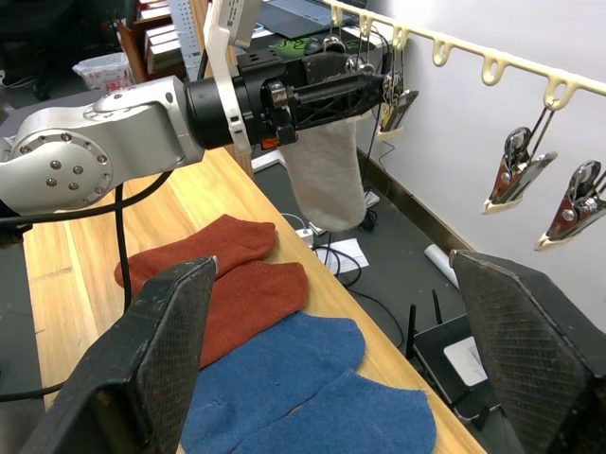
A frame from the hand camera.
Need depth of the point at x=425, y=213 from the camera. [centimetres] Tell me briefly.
Roughly 125.1 cm.
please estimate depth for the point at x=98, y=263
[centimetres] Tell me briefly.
Looks like 45.4 cm.
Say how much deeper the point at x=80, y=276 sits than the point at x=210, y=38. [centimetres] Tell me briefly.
21.4 cm.
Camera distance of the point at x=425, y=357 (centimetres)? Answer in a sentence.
I'd say 97.1 cm.
